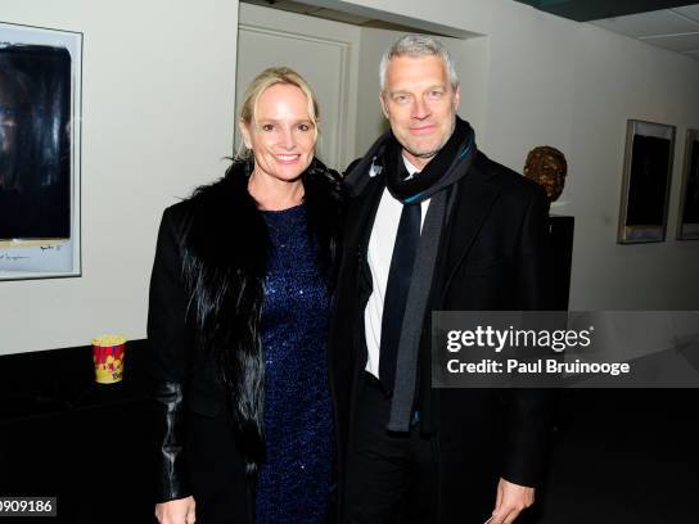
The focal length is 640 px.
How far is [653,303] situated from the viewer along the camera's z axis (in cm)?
614

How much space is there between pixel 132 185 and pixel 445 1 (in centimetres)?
223

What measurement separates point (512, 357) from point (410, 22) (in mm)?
2638

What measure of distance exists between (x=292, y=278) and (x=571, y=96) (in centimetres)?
387

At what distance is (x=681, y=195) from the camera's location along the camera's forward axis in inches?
242

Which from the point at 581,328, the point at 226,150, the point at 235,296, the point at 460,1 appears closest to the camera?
the point at 235,296

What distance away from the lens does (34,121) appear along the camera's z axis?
8.08 feet

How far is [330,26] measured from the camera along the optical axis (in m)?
4.96

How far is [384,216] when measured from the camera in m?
1.82

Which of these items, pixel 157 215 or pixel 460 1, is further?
pixel 460 1

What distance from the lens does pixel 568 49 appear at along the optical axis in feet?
15.5

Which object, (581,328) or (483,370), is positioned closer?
(483,370)

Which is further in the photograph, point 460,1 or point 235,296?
point 460,1

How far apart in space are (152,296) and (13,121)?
1.29 metres

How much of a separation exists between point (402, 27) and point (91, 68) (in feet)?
9.33

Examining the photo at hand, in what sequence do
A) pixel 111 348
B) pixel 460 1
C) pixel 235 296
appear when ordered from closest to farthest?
1. pixel 235 296
2. pixel 111 348
3. pixel 460 1

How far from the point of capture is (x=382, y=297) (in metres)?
1.76

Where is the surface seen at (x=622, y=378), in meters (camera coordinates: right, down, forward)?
(2.39, 1.02, 5.54)

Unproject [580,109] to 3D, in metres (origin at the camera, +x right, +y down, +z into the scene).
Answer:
(1.80, -1.18, 4.94)

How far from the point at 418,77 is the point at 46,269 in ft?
5.63

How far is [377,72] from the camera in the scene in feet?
16.6

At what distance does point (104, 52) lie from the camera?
8.54 feet

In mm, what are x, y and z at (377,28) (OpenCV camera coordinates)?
(219, -1839, 5032)
